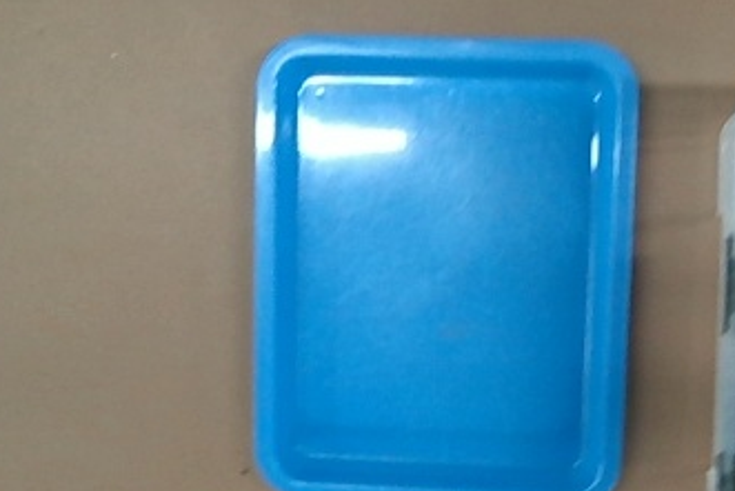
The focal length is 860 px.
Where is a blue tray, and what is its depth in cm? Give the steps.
Pixel: (445, 183)
Opposite edges: (256, 268), (628, 278)
Size in pixels = √((628 - 256)² + (278 - 268)²) = 372 px
True size ≈ 26.5 cm
Depth = focal length · true size / size in pixels = 860 · 26.5 / 372 = 61.3 cm
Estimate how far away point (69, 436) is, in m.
0.662
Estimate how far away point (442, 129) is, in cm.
62.3
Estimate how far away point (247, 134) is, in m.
0.630
